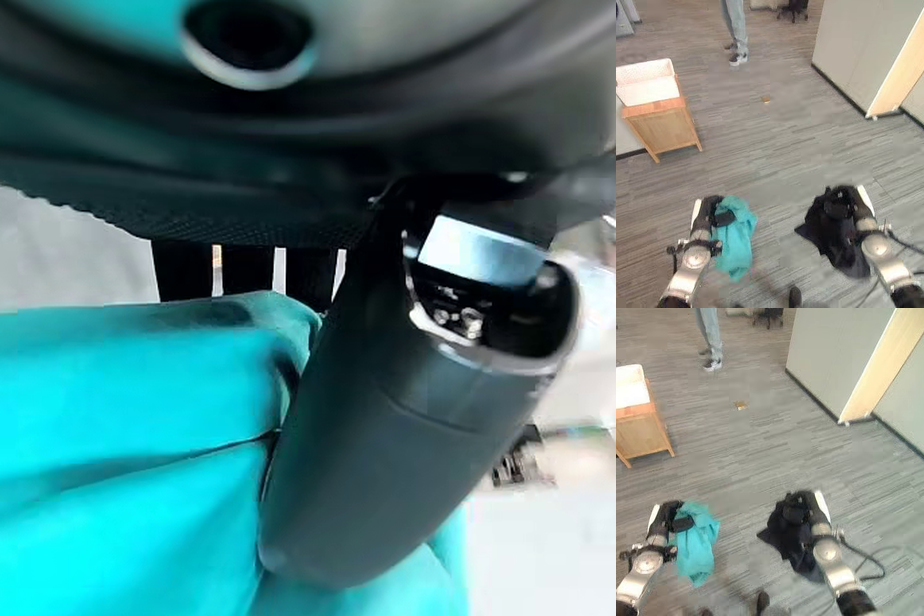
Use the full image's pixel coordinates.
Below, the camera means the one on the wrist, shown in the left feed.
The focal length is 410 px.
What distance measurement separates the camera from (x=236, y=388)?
78mm

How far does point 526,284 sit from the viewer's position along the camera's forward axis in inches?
2.52

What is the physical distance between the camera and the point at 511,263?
0.06 m

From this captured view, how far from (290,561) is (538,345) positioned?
59 millimetres

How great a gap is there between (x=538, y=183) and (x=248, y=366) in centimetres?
5.6

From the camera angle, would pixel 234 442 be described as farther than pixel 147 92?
Yes

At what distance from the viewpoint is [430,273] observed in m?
0.06

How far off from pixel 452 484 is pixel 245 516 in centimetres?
4.0

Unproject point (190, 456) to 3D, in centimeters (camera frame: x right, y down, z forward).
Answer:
(-2.2, 2.8, 7.7)

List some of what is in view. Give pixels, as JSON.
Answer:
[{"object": "teal garment", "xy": [48, 456]}]

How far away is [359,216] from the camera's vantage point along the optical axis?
0.229 feet

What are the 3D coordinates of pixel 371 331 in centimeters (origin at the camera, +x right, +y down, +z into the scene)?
(1.0, 0.4, 6.3)

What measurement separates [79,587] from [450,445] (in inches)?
2.67

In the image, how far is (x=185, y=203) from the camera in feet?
0.21

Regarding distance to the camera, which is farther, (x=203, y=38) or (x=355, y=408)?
(x=355, y=408)

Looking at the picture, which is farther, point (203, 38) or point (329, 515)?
point (329, 515)

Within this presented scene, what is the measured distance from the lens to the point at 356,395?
6.4 cm

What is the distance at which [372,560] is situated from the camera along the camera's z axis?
0.246ft
